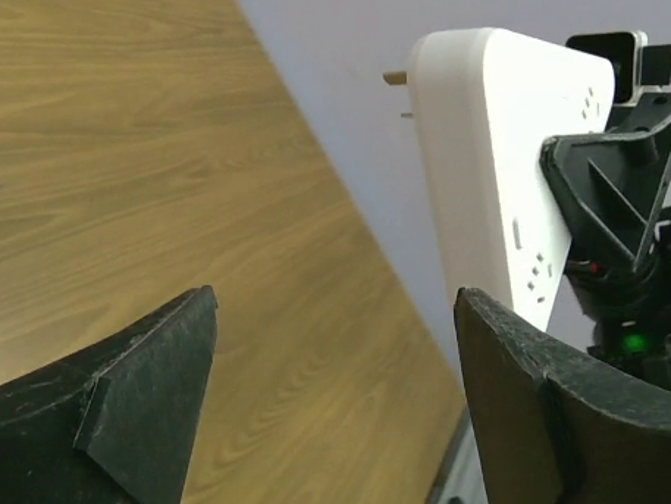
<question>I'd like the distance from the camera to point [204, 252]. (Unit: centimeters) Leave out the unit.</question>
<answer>50.5</answer>
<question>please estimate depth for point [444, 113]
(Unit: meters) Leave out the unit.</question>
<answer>0.189</answer>
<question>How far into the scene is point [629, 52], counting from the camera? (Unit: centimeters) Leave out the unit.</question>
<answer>31.7</answer>
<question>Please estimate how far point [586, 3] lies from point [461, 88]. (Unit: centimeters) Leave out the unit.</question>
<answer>57.1</answer>
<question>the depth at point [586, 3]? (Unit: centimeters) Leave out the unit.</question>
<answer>63.9</answer>
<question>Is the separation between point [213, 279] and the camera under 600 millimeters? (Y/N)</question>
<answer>Y.</answer>
